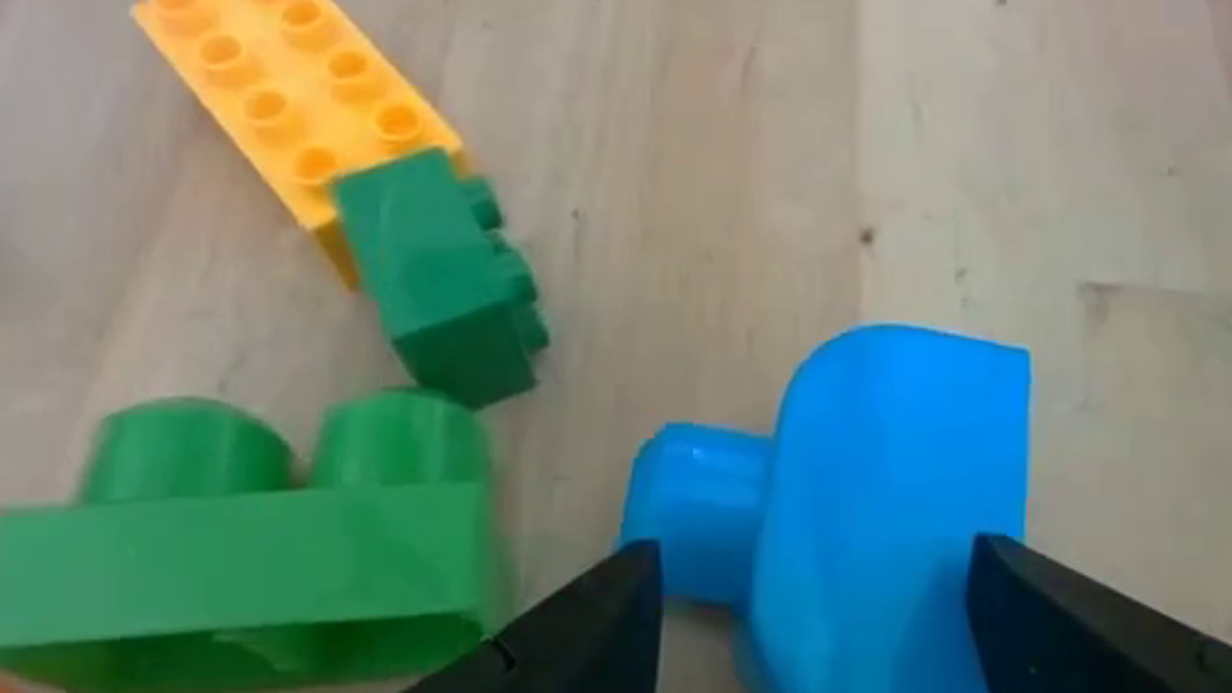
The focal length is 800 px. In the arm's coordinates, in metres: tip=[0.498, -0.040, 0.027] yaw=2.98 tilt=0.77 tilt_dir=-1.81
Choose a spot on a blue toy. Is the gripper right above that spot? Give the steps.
Blue toy: pixel (890, 564)
Where the gripper would land: (812, 565)
Gap right in the picture ≈ 0.007 m
Gap up in the picture ≈ -0.002 m
Picture right, in the arm's axes = (cos(yaw), sin(yaw)) = (cos(2.98), sin(2.98)) = (-0.987, 0.161)
Picture up, in the arm's axes = (-sin(yaw), cos(yaw)) = (-0.161, -0.987)
Move = gap right × picture right + gap up × picture up = 0.007 × (-0.987, 0.161) + (-0.002) × (-0.161, -0.987) = (-0.007, 0.003) m
New position = tip + move = (0.498, -0.040) + (-0.007, 0.003) = (0.491, -0.037) m
Distance to move = √((-0.007)² + 0.003²) = 0.008 m
Lined up (within 0.02 m)? 0.008 < 0.02, so yes
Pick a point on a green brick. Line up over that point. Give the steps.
Green brick: pixel (219, 539)
Where the gripper would land: (812, 565)
Gap right in the picture ≈ -0.072 m
Gap up in the picture ≈ -0.002 m
Picture right, in the arm's axes = (cos(yaw), sin(yaw)) = (cos(2.98), sin(2.98)) = (-0.987, 0.161)
Picture up, in the arm's axes = (-sin(yaw), cos(yaw)) = (-0.161, -0.987)
Move = gap right × picture right + gap up × picture up = -0.072 × (-0.987, 0.161) + (-0.002) × (-0.161, -0.987) = (0.071, -0.010) m
New position = tip + move = (0.498, -0.040) + (0.071, -0.010) = (0.569, -0.050) m
Distance to move = √(0.071² + (-0.010)²) = 0.072 m
Lined up before moving (within 0.02 m)? 0.072 ≥ 0.02, so no
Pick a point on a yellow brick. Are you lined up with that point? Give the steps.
Yellow brick: pixel (292, 89)
Where the gripper would land: (812, 565)
Gap right in the picture ≈ -0.083 m
Gap up in the picture ≈ 0.073 m
Picture right, in the arm's axes = (cos(yaw), sin(yaw)) = (cos(2.98), sin(2.98)) = (-0.987, 0.161)
Picture up, in the arm's axes = (-sin(yaw), cos(yaw)) = (-0.161, -0.987)
Move = gap right × picture right + gap up × picture up = -0.083 × (-0.987, 0.161) + 0.073 × (-0.161, -0.987) = (0.070, -0.085) m
New position = tip + move = (0.498, -0.040) + (0.070, -0.085) = (0.568, -0.125) m
Distance to move = √(0.070² + (-0.085)²) = 0.110 m
Lined up (within 0.02 m)? 0.110 ≥ 0.02, so no
